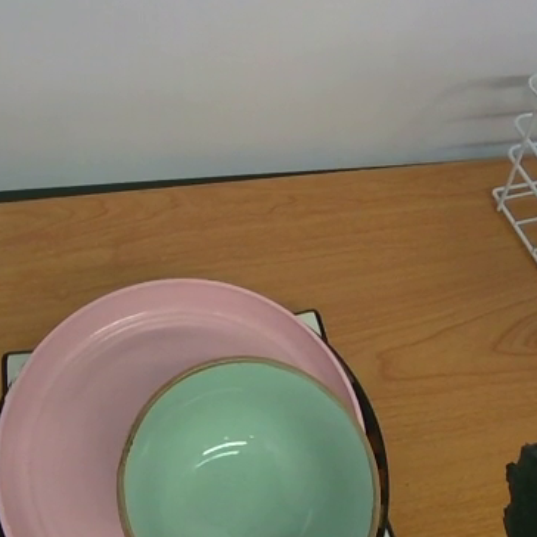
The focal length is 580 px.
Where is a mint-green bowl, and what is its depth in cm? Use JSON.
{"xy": [250, 481], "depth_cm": 29.4}
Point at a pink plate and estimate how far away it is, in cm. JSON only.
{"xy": [75, 400], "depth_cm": 33.5}
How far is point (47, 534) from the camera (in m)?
0.29
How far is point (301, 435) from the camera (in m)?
0.29
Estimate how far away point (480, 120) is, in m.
0.54
